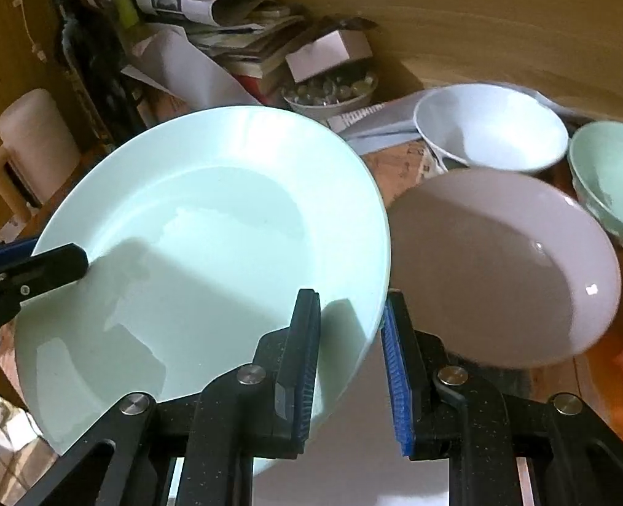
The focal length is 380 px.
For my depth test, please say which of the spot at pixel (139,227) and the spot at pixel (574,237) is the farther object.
The farther one is the spot at pixel (574,237).
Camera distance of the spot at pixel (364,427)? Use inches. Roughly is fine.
Close to 8 inches.
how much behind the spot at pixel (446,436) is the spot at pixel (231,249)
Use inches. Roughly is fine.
Around 3 inches, I think.
